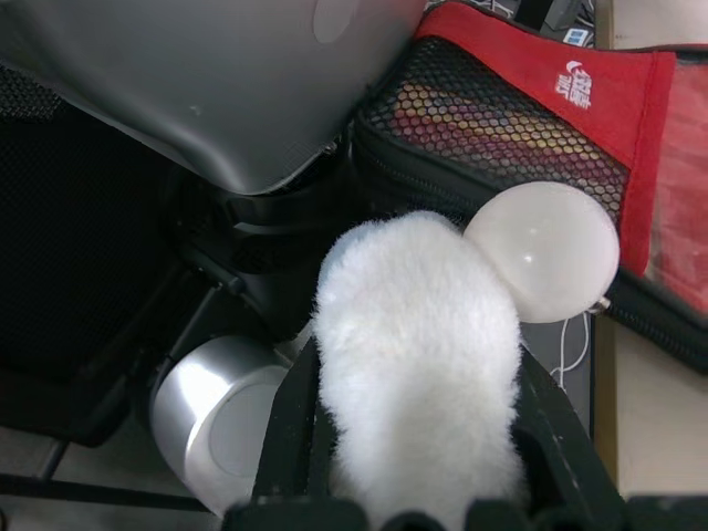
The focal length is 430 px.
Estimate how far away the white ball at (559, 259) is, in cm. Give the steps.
True span ≈ 2.9 cm
Endpoints: (511, 187), (590, 305)
Span in pixels = √((590 − 511)² + (305 − 187)²) = 142 px
Distance from the camera = focal length × true span / span in pixels = 430 × 2.9 / 142 = 8.8 cm
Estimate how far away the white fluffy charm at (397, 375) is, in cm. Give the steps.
True span ≈ 3.3 cm
Endpoints: (319, 385), (520, 360)
Span in pixels = √((520 − 319)² + (385 − 360)²) = 203 px
Distance from the camera = focal length × true span / span in pixels = 430 × 3.3 / 203 = 7.0 cm
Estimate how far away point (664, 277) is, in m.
0.14
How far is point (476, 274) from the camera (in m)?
0.07
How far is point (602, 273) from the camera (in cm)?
8.7
